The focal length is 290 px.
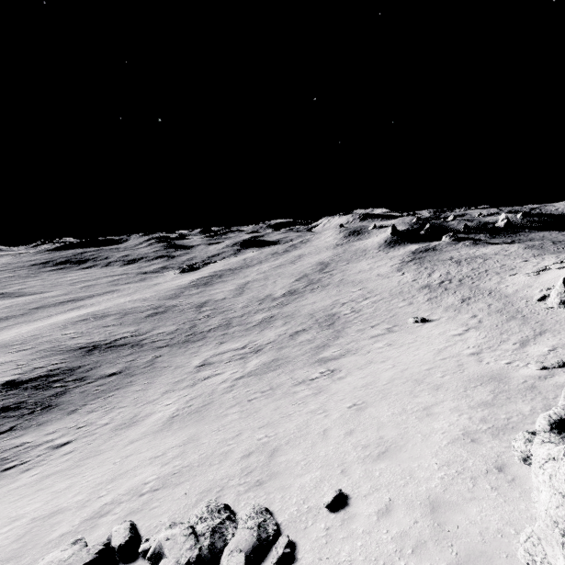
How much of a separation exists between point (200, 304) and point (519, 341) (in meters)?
45.6

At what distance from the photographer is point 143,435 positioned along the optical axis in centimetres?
1626

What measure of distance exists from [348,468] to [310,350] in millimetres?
16486

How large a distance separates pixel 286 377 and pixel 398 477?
1255 cm

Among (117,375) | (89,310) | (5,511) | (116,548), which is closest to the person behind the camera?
(116,548)

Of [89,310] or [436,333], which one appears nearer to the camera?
[436,333]

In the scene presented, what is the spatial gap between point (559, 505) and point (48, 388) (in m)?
31.9

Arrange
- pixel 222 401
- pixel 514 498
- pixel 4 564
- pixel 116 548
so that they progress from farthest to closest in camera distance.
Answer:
pixel 222 401
pixel 4 564
pixel 116 548
pixel 514 498

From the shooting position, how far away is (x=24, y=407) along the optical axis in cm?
2196

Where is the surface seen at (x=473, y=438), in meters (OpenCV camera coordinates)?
(6.05, 4.96, 9.16)

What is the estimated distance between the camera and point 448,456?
8.62m

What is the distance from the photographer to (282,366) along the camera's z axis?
23242 millimetres

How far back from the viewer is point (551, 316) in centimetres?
2030

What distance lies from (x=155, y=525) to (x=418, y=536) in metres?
7.53

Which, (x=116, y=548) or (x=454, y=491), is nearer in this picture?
(x=454, y=491)

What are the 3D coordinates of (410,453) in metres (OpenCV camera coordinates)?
(4.07, 5.46, 9.24)

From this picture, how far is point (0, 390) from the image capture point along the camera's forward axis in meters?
24.2

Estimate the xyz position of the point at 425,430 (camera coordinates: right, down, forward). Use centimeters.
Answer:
(508, 526, 1027)

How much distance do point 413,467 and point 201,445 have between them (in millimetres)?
9302

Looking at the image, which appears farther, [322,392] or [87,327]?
[87,327]

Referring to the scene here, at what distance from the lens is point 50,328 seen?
4554cm

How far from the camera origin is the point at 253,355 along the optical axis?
27.6m

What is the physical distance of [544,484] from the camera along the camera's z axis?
5665 millimetres
